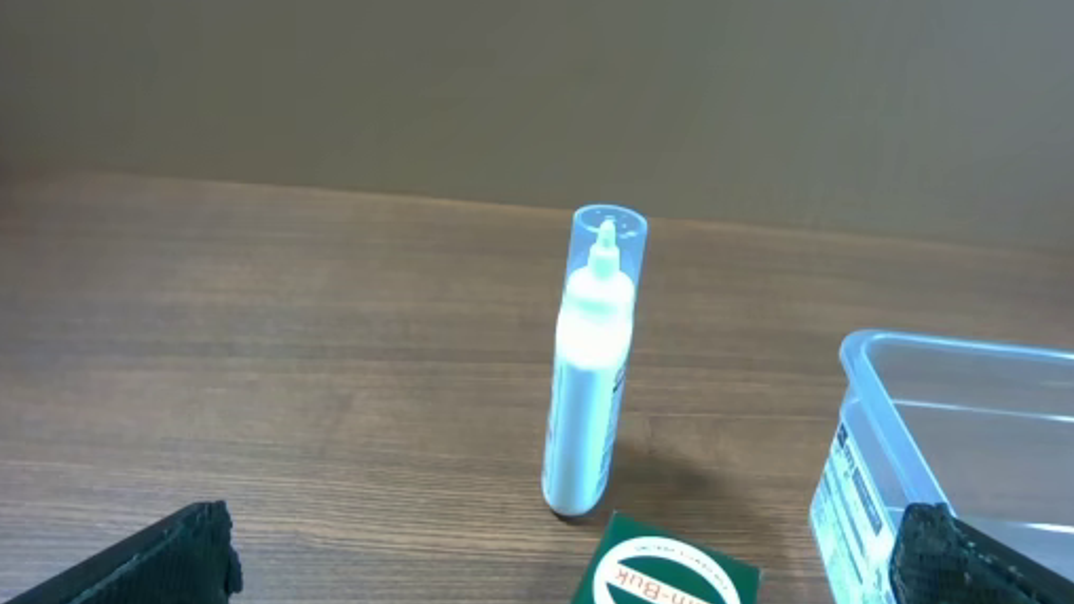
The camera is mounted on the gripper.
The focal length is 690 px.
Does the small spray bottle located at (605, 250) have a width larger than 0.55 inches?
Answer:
yep
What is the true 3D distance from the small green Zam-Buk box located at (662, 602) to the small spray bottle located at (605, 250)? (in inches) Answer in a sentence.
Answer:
The distance is about 5.3 inches.
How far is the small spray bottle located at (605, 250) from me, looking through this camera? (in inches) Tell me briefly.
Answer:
Depth: 10.7 inches.
